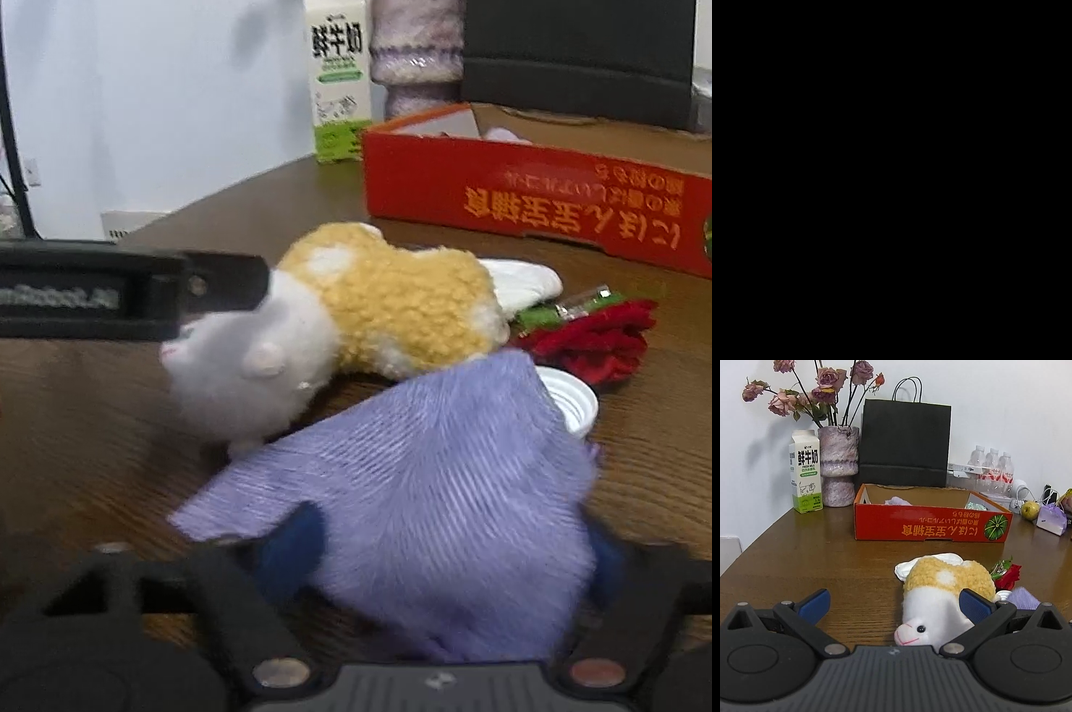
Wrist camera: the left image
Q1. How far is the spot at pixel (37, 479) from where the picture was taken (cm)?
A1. About 20.5 cm.

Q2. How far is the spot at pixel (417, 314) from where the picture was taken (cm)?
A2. About 19.9 cm.

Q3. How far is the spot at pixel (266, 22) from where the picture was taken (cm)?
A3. About 75.5 cm.

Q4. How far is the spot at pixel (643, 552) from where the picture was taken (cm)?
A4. About 8.2 cm.

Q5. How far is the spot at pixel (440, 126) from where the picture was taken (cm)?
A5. About 49.2 cm.

